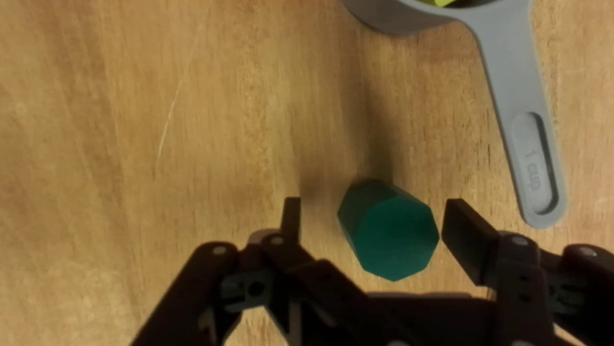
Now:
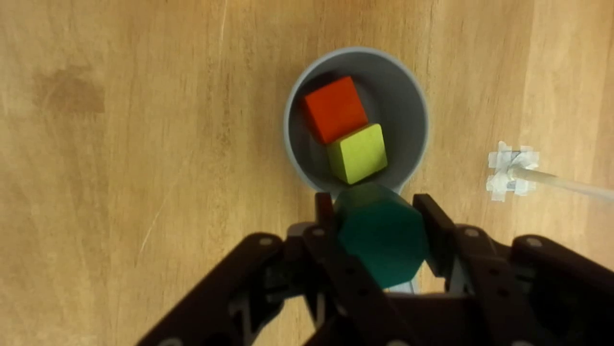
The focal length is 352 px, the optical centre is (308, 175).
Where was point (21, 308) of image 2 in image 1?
[24, 238]
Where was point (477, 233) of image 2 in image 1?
on the gripper
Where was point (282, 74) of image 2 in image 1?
out of view
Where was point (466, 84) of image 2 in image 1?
out of view
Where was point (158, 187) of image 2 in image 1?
[168, 65]
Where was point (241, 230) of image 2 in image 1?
[287, 120]
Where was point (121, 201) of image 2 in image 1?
[124, 88]
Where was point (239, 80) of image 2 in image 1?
out of view
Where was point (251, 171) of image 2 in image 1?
[292, 33]
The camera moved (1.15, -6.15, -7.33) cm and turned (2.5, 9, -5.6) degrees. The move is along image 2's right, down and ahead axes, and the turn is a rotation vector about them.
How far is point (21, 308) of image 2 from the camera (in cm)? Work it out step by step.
In image 1: (24, 238)
Lens distortion: small
With the camera's turn undone = (24, 238) rotated by (-2.5, -9, 5.6) degrees = (-91, 230)
Disparity in x = -91 - 21 = -112 px
Pixels from centre = -91 - 308 = -399 px
Depth = (focal length * move right - pixels from centre * move ahead) / disparity = (352 * 1.15 - (-399) * (-7.33)) / (-112) = (404.8 - 2924.67) / (-112) = -2519.87 / (-112) = 22.5 cm
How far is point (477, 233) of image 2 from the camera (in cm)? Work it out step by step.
In image 1: it moves with the camera, so can't triangulate
Depth by eye ~ 12.5 cm
